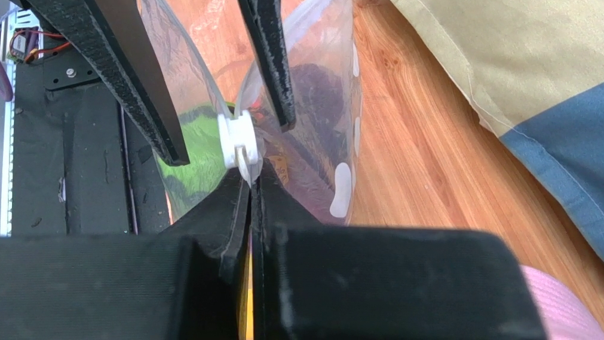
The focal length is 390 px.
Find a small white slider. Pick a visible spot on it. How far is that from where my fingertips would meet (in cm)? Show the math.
Where the fingertips would meet: pixel (248, 167), depth ≈ 14.9 cm
Small white slider: pixel (239, 141), depth ≈ 11.2 cm
Forward = object depth - fingertip depth = 11.2 - 14.9 = -3.7 cm
Right of the fingertips ≈ -0.3 cm
Down from the fingertips ≈ -1.2 cm
Total distance = √(forward² + right² + down²) = √((-3.7)² + (-0.3)² + (-1.2)²) = 3.9 cm
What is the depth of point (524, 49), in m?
0.310
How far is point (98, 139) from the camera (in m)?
0.419
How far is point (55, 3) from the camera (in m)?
0.087
